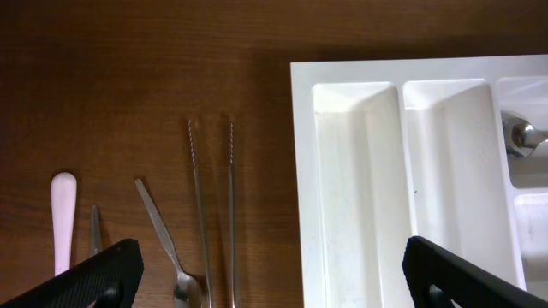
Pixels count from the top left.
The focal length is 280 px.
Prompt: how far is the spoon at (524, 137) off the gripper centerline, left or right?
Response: About 239 millimetres right, I think.

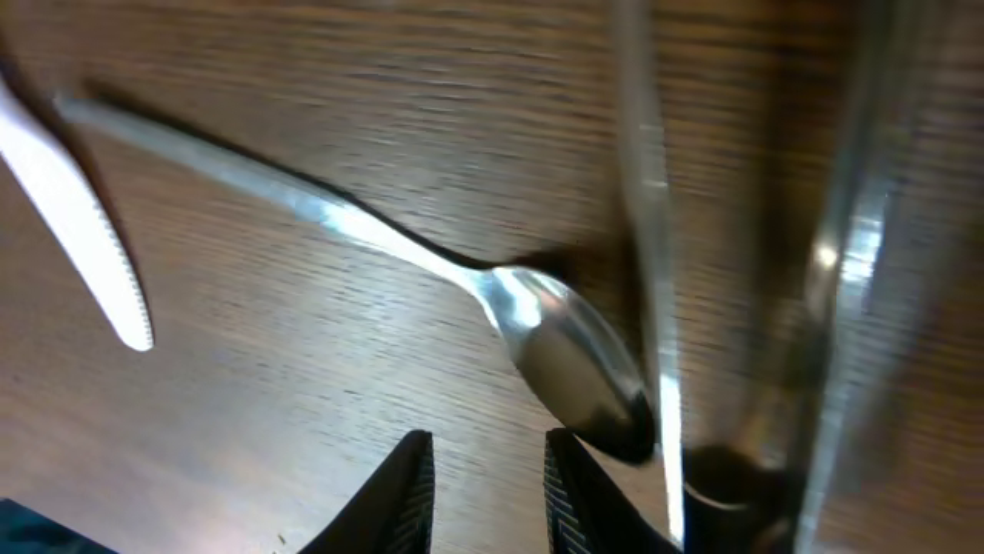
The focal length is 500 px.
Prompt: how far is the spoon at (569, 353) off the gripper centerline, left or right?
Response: About 16 millimetres right, I think.

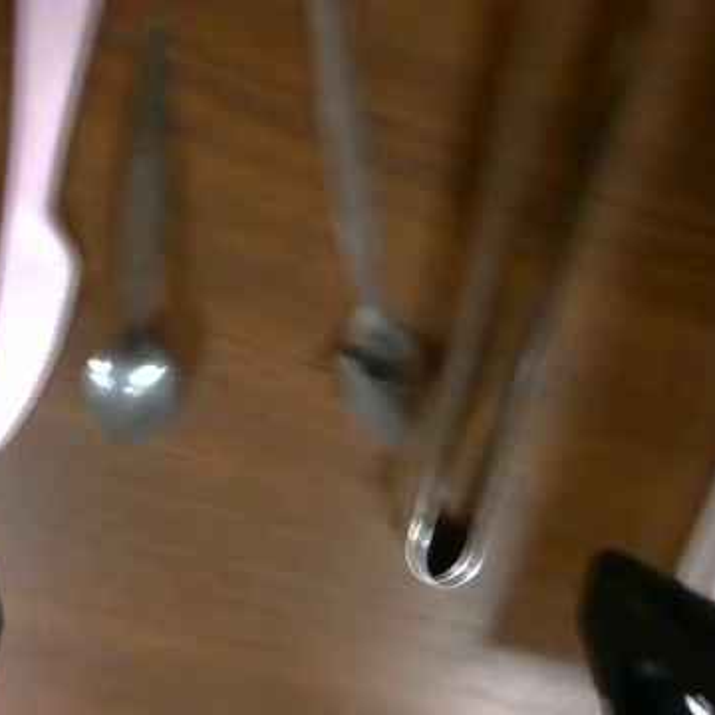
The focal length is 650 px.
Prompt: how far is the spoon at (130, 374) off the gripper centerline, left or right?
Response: About 53 millimetres left, I think.

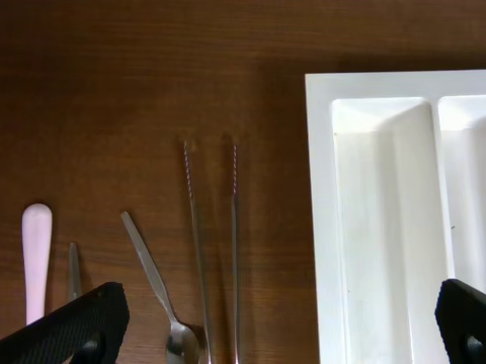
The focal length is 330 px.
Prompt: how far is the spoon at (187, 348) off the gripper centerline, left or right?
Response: About 75 millimetres left, I think.

